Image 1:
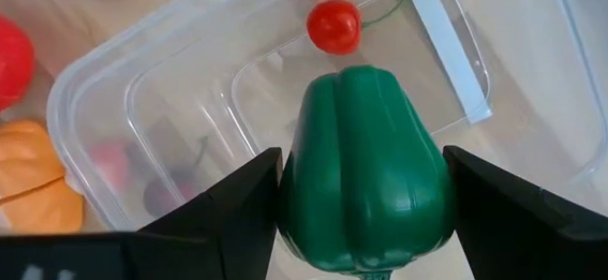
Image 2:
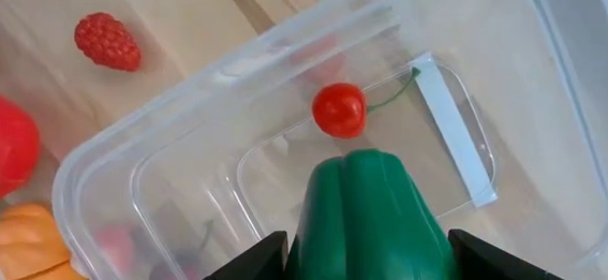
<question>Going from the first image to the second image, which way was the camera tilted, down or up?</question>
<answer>up</answer>
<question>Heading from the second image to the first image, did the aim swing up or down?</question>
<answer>down</answer>
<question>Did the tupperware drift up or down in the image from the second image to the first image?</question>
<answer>up</answer>
